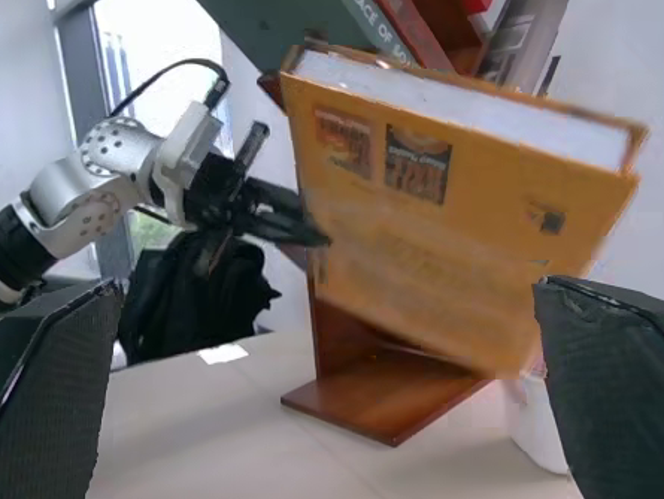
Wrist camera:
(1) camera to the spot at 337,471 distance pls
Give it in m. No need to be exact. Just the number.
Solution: 0.50
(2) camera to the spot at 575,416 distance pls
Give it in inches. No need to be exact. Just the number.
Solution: 4
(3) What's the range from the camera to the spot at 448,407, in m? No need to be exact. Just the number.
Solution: 0.58
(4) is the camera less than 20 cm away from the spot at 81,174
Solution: No
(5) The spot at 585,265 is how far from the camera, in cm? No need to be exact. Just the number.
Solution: 32
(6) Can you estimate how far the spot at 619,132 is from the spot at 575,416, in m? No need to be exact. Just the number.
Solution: 0.23
